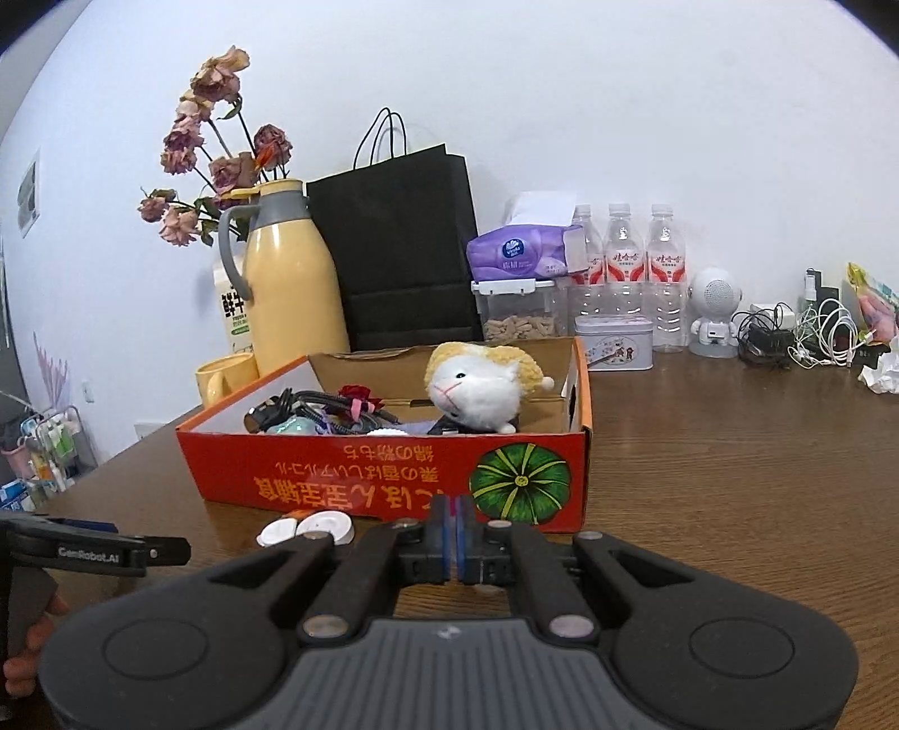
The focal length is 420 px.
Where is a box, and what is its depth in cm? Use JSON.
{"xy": [513, 308], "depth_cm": 52.7}
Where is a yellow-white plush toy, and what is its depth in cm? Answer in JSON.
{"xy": [478, 383], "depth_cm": 27.9}
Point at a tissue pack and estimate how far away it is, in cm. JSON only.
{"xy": [510, 252], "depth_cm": 49.4}
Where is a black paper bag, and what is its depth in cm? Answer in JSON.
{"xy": [394, 221], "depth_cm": 55.3}
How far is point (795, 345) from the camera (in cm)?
46.1
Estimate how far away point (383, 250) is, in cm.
57.7
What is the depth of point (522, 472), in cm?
22.8
